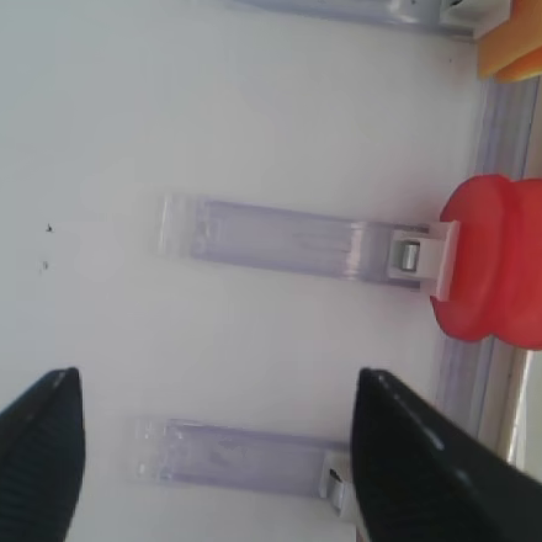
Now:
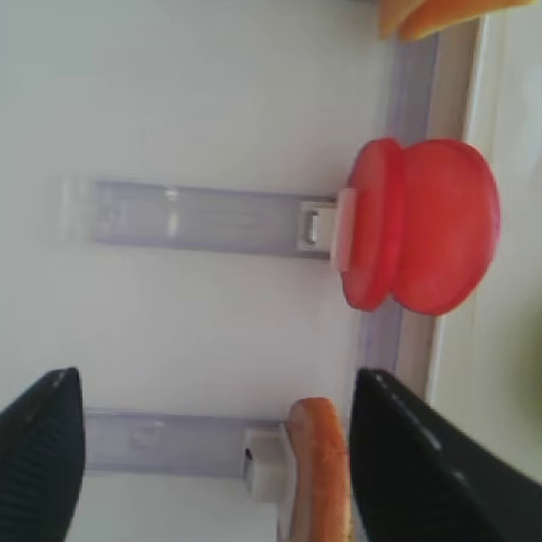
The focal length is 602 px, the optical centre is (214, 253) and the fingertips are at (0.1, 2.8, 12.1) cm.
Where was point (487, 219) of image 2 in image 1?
out of view
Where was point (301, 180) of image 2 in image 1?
[392, 210]
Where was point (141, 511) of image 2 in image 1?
[219, 525]
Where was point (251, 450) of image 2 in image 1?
[337, 471]
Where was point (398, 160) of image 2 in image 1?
[508, 196]
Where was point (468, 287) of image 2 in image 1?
out of view
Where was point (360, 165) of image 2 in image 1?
[460, 199]
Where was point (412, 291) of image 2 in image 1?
[511, 325]
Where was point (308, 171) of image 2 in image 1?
[399, 202]
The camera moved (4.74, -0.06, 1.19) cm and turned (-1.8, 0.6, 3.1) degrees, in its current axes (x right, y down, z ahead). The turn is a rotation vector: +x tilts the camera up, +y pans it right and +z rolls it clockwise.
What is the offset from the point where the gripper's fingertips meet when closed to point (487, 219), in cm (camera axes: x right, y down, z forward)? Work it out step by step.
In image 1: out of view, so can't triangulate
Depth ~ 24.4 cm
Right of the camera = (x - centre x) * depth / focal length = (487 - 214) * 24.4 / 602 = 11.1 cm
Down from the camera = (y - centre y) * depth / focal length = (219 - 253) * 24.4 / 602 = -1.4 cm
Offset = (right, down, depth) - fingertips = (11.1, -1.4, 24.4) - (0.1, 2.8, 12.1) = (11.0, -4.2, 12.3) cm
Between the fingers? no
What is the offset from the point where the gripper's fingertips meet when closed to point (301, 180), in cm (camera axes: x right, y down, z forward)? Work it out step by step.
In image 1: (392, 210)
Lens distortion: small
Without the rotation = (392, 210) rotated by (1.8, -0.6, -3.1) degrees = (383, 182)
Shift in x = 383 - 301 = 82 px
Pixels from centre = 383 - 214 = 169 px
Depth = (focal length * move right - pixels from centre * move ahead) / shift = (602 * 4.74 - 169 * 1.19) / 82 = (2853.48 - 201.11) / 82 = 2652.37 / 82 = 32.3 cm
Right of the camera = (x - centre x) * depth / focal length = (301 - 214) * 32.3 / 602 = 4.7 cm
Down from the camera = (y - centre y) * depth / focal length = (180 - 253) * 32.3 / 602 = -3.9 cm
Offset = (right, down, depth) - fingertips = (4.7, -3.9, 32.3) - (0.1, 2.8, 12.1) = (4.6, -6.7, 20.2) cm
Between the fingers? no
